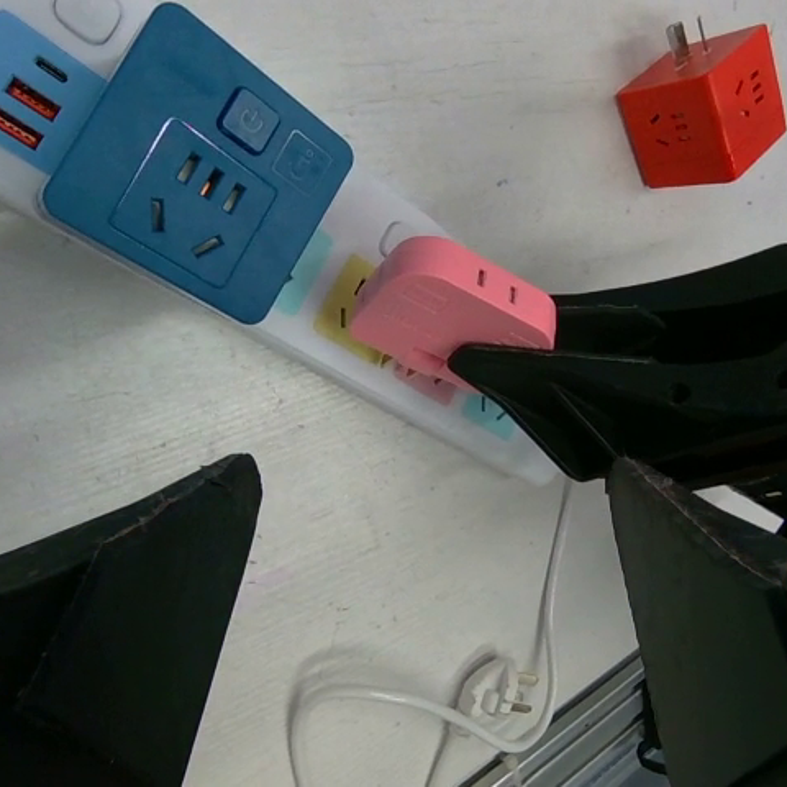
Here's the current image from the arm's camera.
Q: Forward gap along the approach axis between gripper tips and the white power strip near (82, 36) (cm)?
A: 12.1 cm.
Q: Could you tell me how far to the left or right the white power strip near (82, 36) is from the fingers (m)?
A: Left by 0.106 m.
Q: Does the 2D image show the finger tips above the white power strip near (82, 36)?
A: Nope.
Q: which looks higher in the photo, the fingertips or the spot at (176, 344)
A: The spot at (176, 344).
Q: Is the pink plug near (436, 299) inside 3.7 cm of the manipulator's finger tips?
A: Nope.
